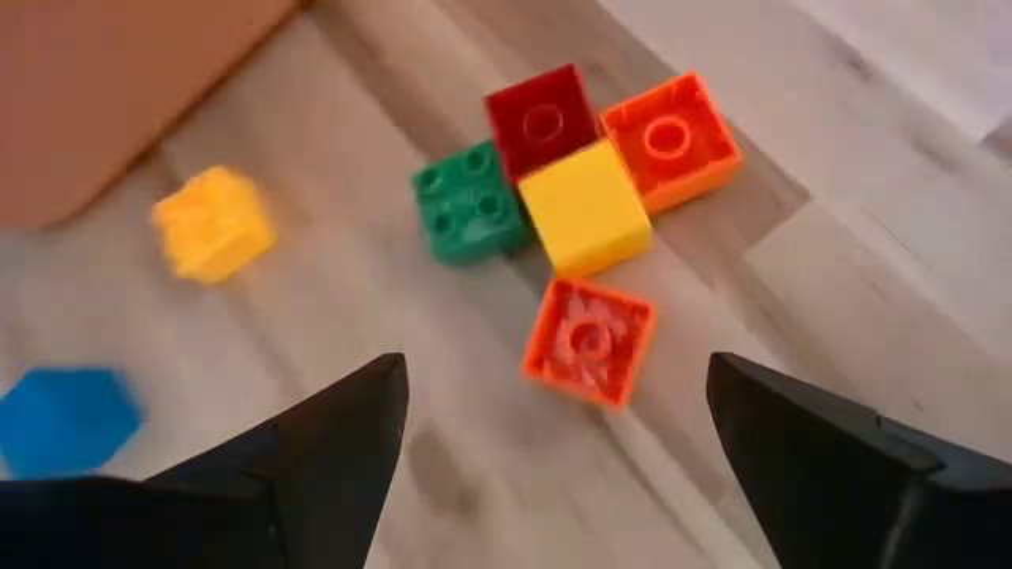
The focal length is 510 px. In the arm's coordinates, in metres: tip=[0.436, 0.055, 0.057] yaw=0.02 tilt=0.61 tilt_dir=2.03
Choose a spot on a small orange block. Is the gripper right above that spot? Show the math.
Small orange block: at (595, 324)
Going straight down, the gripper lands at: (593, 376)
Offset right in the image: about 0.000 m
Offset up in the image: about 0.015 m
Image right, in the arm's axes = (cos(yaw), sin(yaw)) = (cos(0.02), sin(0.02)) = (1.000, 0.020)
Image up, in the arm's axes = (-sin(yaw), cos(yaw)) = (-0.020, 1.000)
Move = offset right * image right + offset up * image up = 0.000 * (1.000, 0.020) + 0.015 * (-0.020, 1.000) = (0.000, 0.015) m
New position = tip + move = (0.436, 0.055) + (0.000, 0.015) = (0.436, 0.070) m
Distance to move = sqrt(0.000^2 + 0.015^2) = 0.015 m
Lined up (within 0.02 m)? 0.015 < 0.02, so yes
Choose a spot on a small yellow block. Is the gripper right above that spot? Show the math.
Small yellow block: at (581, 198)
Going straight down, the gripper lands at: (593, 376)
Offset right in the image: about -0.001 m
Offset up in the image: about 0.051 m
Image right, in the arm's axes = (cos(yaw), sin(yaw)) = (cos(0.02), sin(0.02)) = (1.000, 0.020)
Image up, in the arm's axes = (-sin(yaw), cos(yaw)) = (-0.020, 1.000)
Move = offset right * image right + offset up * image up = -0.001 * (1.000, 0.020) + 0.051 * (-0.020, 1.000) = (-0.002, 0.051) m
New position = tip + move = (0.436, 0.055) + (-0.002, 0.051) = (0.434, 0.106) m
Distance to move = sqrt((-0.002)^2 + 0.051^2) = 0.051 m
Lined up (within 0.02 m)? 0.051 >= 0.02, so no
